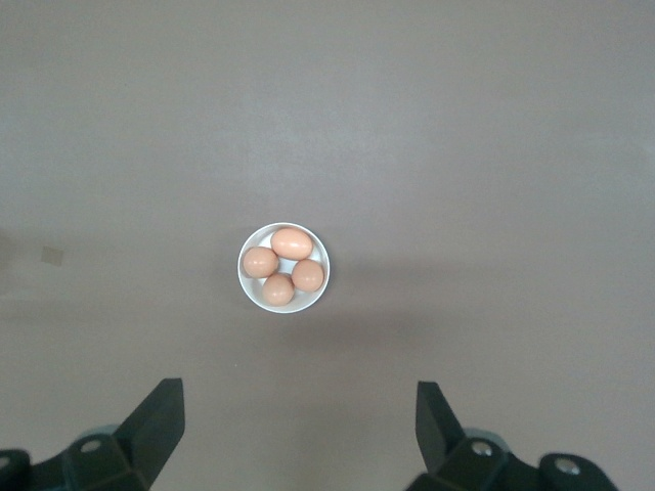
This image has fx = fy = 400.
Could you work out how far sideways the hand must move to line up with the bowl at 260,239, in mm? Looks like 80 mm to the left.
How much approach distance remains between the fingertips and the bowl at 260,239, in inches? Approximately 15.0 in.
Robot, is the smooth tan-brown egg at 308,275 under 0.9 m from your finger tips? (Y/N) Y
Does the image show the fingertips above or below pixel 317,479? The fingertips appear above pixel 317,479 in the image.
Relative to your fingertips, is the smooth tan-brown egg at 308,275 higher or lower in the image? The smooth tan-brown egg at 308,275 is higher in the image.
